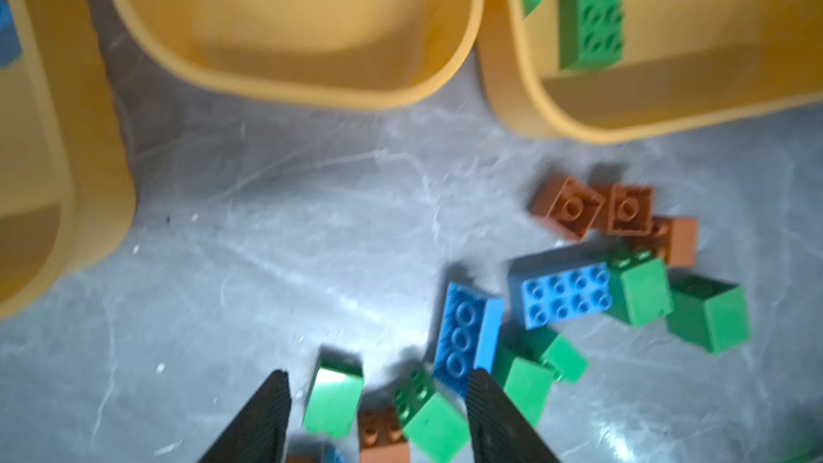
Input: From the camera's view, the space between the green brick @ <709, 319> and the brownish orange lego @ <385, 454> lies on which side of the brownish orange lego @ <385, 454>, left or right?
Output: Right
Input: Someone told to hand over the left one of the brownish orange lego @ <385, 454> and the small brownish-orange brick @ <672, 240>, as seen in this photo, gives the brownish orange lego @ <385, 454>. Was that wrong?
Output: No
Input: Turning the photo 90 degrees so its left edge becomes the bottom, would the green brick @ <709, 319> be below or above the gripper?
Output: Above
